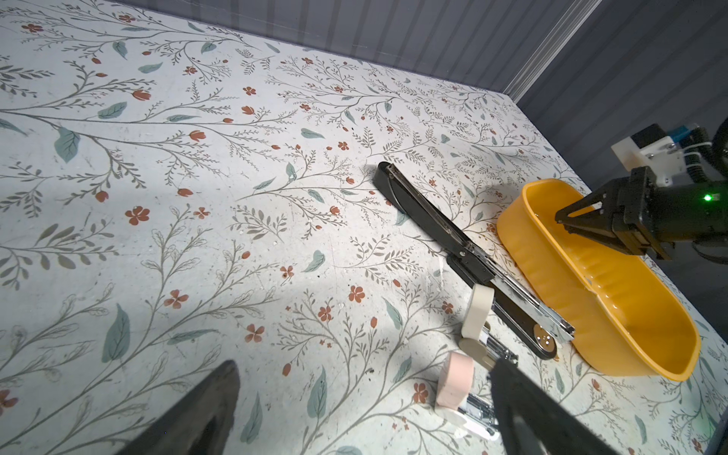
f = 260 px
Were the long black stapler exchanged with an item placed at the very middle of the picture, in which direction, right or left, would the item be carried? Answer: right
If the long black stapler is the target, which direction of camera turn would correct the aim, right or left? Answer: right
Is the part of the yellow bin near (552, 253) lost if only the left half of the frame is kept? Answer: yes
